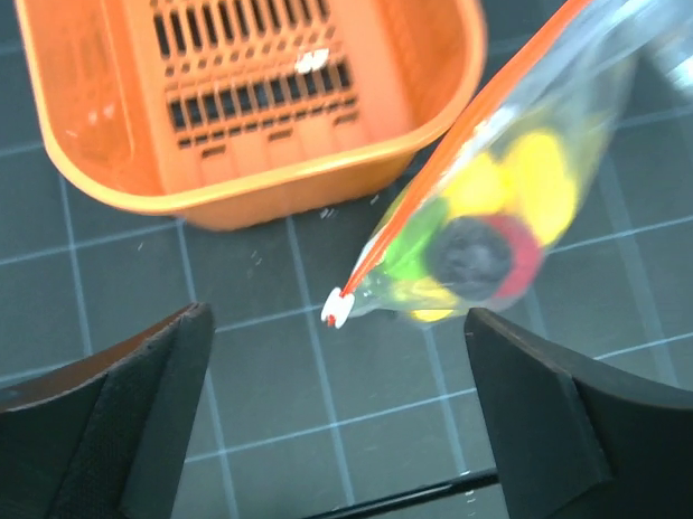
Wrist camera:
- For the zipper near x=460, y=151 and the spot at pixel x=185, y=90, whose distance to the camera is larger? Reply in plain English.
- Looks like the spot at pixel x=185, y=90.
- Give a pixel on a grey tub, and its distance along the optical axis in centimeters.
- I can't see the grey tub here.
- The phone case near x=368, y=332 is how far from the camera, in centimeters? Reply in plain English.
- This image doesn't seem to have a phone case in it.
